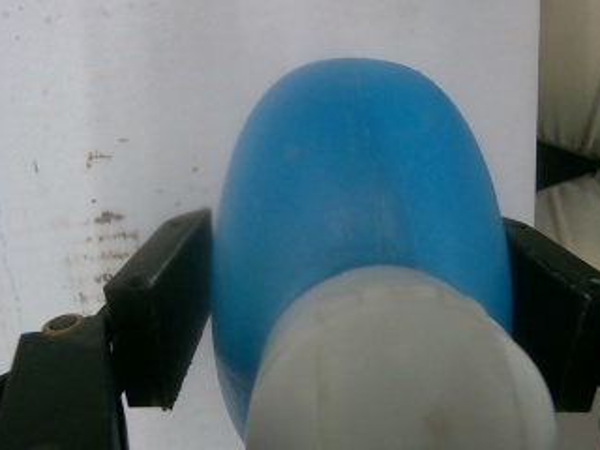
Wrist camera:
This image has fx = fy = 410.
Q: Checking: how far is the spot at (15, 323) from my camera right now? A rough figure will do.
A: 9 in
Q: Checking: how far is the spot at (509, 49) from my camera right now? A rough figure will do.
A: 8 in
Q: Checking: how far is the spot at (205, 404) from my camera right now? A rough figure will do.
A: 10 in
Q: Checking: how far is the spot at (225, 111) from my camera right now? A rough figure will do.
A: 9 in
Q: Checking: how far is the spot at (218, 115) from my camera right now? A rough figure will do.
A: 9 in
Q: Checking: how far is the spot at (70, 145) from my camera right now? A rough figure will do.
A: 9 in
